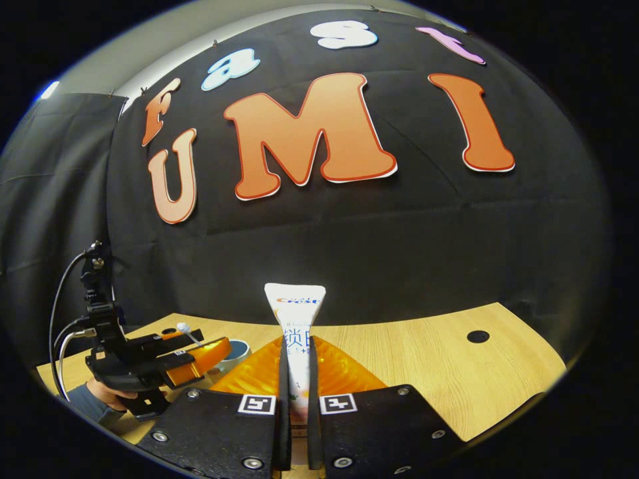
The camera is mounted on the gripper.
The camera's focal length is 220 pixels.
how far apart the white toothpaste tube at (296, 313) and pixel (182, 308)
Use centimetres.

69.6 centimetres

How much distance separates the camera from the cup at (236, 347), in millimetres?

280 millimetres

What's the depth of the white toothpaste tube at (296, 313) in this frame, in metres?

0.147 metres

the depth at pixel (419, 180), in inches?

14.0 inches

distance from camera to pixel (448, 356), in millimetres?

266 millimetres

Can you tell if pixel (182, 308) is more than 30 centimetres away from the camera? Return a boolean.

true

